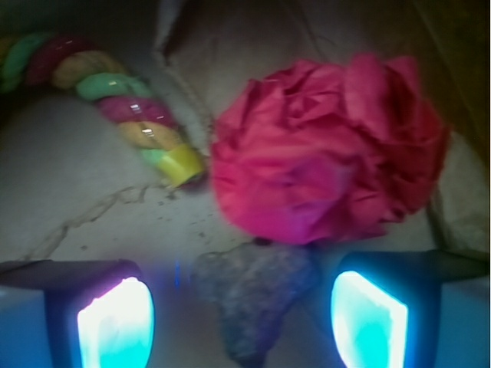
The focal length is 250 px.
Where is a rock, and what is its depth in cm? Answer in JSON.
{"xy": [255, 281], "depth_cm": 6.6}
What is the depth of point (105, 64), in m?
0.080
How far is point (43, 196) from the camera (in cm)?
8.9
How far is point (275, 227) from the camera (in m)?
0.056
